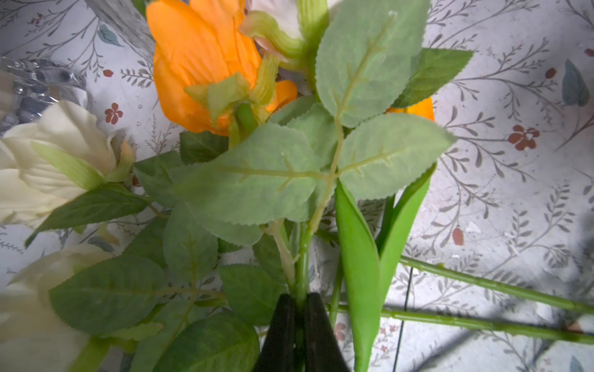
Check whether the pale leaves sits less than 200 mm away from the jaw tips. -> Yes
